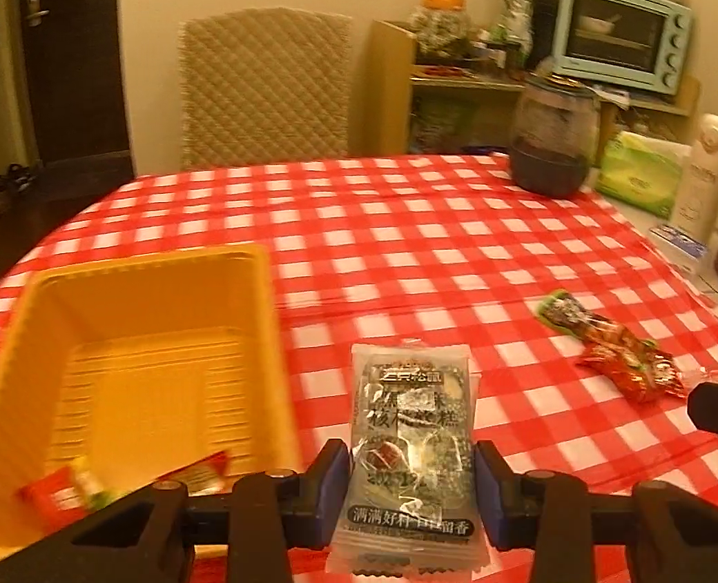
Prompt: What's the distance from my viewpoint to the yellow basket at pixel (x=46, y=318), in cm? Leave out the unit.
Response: 38.0

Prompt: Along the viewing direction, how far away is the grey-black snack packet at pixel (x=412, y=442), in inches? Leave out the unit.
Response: 5.8

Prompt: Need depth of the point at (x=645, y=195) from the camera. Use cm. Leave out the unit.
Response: 69.1

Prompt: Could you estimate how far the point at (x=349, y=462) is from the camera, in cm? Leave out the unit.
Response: 14.1

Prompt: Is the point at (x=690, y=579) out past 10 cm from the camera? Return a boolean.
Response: false

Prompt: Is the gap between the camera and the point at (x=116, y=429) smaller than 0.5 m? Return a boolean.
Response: true

